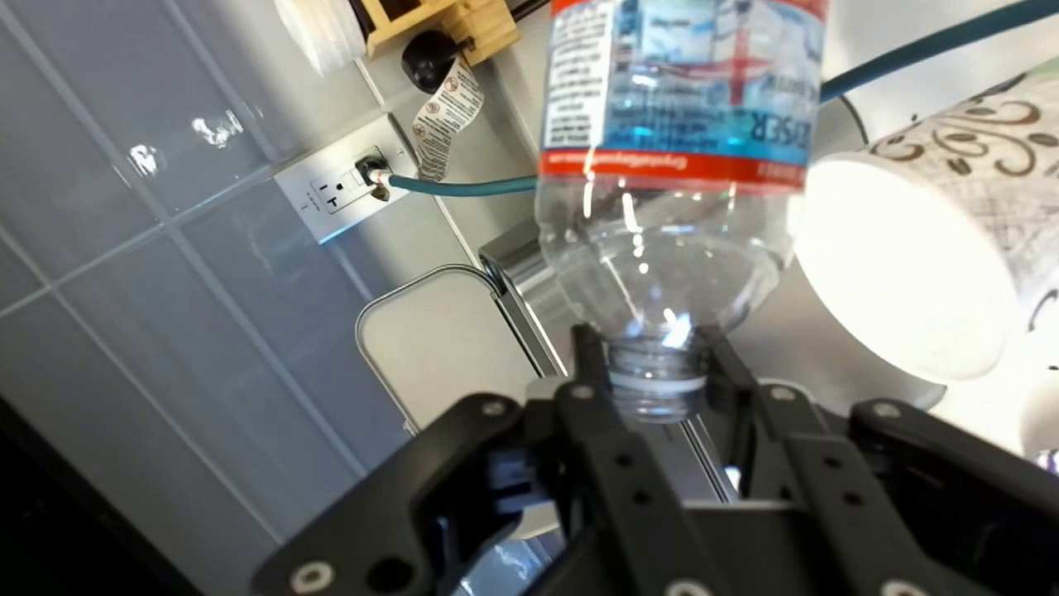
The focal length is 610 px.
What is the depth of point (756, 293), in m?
0.146
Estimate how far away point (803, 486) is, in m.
0.091
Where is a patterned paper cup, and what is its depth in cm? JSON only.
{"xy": [976, 215], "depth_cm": 16.6}
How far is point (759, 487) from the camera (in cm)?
12.0
